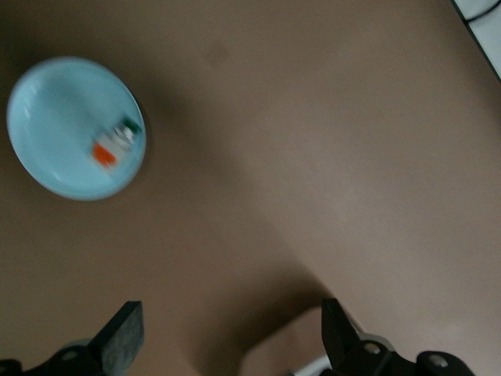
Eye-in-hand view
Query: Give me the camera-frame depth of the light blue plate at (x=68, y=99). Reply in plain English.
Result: The camera is 41.2cm from the light blue plate at (x=68, y=99).
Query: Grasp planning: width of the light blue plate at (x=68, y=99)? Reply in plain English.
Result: Close to 18.2cm.
